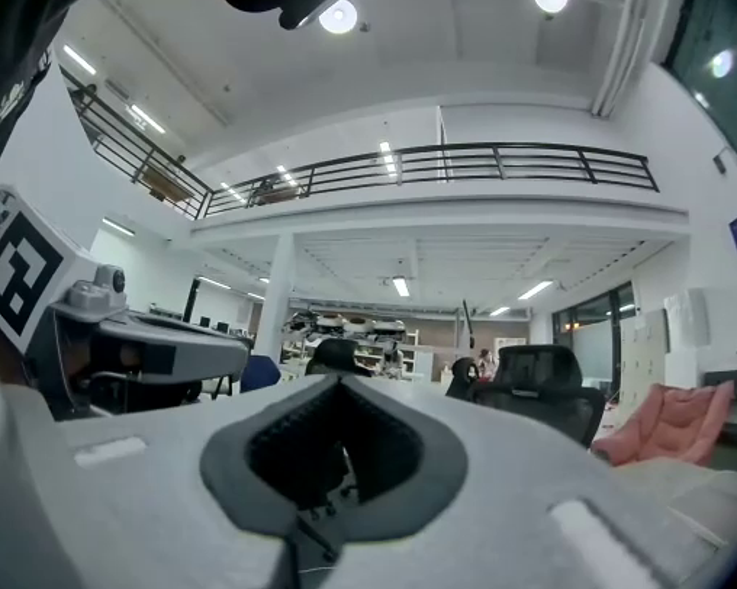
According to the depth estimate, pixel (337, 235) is 8.9 feet from the camera.
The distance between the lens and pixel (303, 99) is 11.5 feet.
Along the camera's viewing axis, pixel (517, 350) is 2.6 feet out.
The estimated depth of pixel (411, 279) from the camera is 14.0 feet.
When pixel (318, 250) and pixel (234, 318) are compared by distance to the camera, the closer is pixel (318, 250).
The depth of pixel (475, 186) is 7.0 feet.
